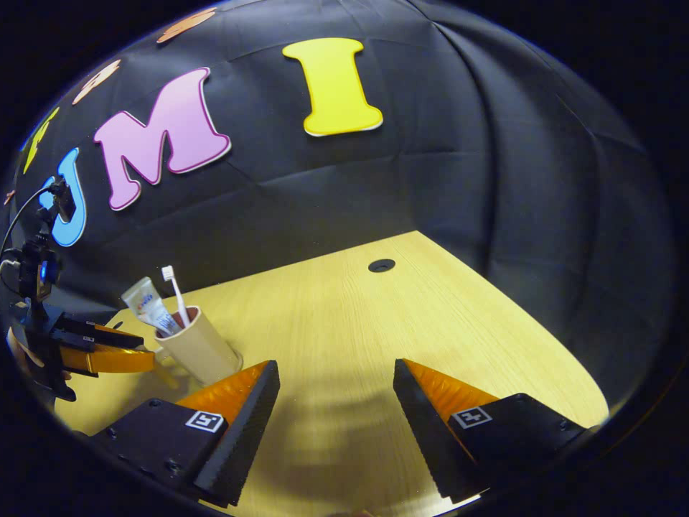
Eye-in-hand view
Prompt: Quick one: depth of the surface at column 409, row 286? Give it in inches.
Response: 14 inches

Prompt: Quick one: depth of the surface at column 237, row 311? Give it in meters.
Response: 0.39 meters

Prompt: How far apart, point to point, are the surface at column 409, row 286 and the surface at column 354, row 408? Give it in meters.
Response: 0.23 meters

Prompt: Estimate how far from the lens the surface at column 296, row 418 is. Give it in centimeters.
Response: 17 centimeters

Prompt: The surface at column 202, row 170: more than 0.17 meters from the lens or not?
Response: Yes

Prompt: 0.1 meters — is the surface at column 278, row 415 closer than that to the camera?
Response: No

